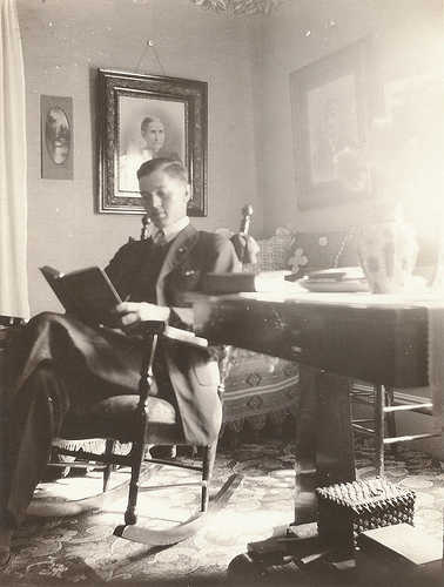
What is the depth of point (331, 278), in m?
1.42
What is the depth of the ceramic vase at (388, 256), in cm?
125.5
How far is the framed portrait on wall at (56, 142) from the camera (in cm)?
278.1
